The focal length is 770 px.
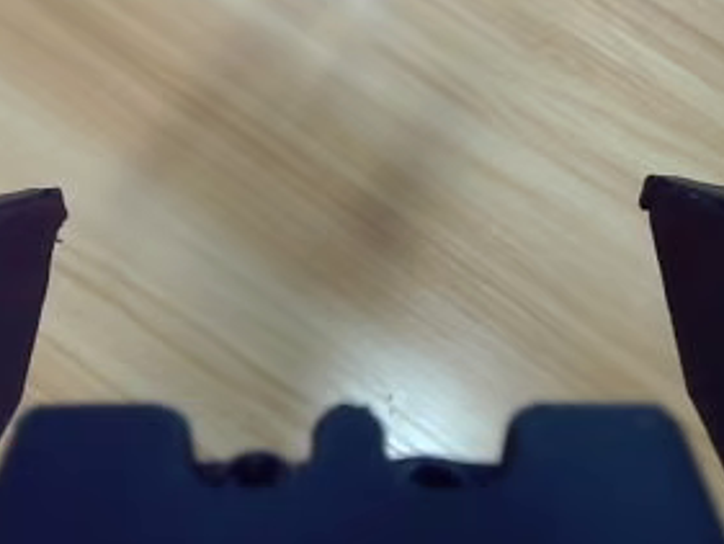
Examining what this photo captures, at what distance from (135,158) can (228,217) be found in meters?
0.045

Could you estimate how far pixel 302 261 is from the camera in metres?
0.310

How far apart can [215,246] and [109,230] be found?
0.043 m

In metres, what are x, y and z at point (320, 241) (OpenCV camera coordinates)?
(-0.017, -0.013, 0.311)

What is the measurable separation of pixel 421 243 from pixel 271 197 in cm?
6.4

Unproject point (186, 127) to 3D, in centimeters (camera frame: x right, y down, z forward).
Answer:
(-7.2, -5.9, 31.1)

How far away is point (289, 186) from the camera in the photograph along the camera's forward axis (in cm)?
31.2

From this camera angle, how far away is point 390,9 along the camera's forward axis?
0.321m

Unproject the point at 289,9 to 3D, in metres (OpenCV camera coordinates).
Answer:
(-0.030, -0.111, 0.318)

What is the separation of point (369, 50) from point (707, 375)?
245mm

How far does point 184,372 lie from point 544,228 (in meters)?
0.158

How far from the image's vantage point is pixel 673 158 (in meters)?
0.323

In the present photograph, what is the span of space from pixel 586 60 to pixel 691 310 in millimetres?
242

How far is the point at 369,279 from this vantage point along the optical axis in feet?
1.021

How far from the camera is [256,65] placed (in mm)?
315

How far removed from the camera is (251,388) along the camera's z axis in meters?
0.305

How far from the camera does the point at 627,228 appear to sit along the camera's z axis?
12.58 inches

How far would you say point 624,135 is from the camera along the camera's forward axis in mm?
323
